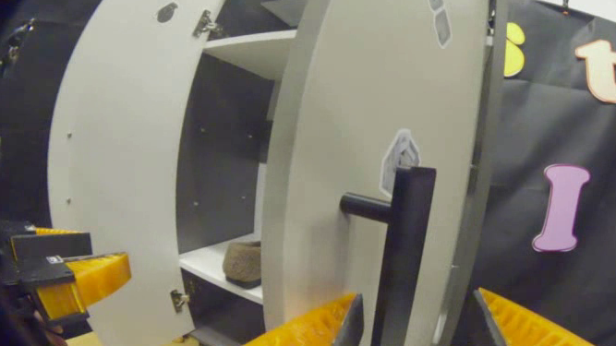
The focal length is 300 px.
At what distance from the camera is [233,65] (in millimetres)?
613

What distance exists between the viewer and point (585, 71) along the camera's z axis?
54.3cm

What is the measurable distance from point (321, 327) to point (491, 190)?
30.38 inches

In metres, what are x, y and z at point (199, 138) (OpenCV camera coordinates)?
(-0.228, -0.077, 0.576)

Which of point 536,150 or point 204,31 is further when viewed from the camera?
point 536,150

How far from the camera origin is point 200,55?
517 mm

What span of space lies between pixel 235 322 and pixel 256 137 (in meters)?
0.512

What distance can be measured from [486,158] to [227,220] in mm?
590

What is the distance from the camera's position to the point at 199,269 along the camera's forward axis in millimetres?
506

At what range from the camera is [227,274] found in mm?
455

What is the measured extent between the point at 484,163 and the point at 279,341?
26.5 centimetres

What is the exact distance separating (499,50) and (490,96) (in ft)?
0.213

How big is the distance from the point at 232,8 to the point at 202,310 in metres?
0.722

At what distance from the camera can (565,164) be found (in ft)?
1.909

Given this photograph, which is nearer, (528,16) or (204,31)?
(204,31)

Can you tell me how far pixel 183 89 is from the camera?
1.617 feet

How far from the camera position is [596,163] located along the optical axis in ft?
1.736

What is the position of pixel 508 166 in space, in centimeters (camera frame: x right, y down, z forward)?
(54.3, -2.4, 67.4)

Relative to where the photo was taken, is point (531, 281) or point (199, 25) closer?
point (199, 25)

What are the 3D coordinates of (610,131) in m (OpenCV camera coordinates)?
(0.832, -0.154, 0.495)

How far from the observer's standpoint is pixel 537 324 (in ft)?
0.241
